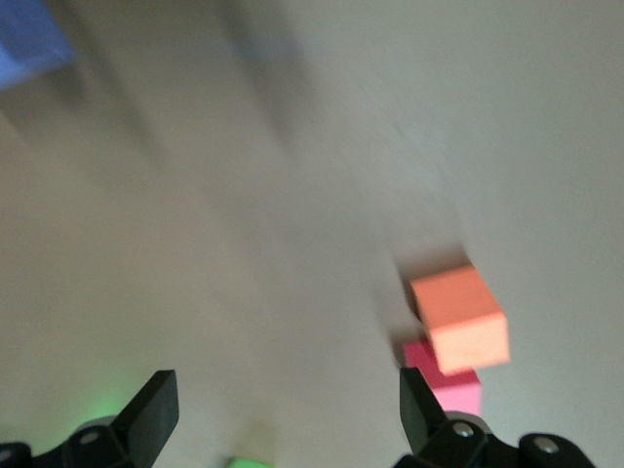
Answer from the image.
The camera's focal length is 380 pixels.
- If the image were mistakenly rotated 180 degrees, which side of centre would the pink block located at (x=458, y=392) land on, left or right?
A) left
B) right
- A
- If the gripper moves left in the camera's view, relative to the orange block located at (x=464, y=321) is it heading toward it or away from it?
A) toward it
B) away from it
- B
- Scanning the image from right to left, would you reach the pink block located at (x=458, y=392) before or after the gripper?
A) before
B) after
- A
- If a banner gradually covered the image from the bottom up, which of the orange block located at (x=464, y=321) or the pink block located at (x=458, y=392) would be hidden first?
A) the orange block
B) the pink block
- B
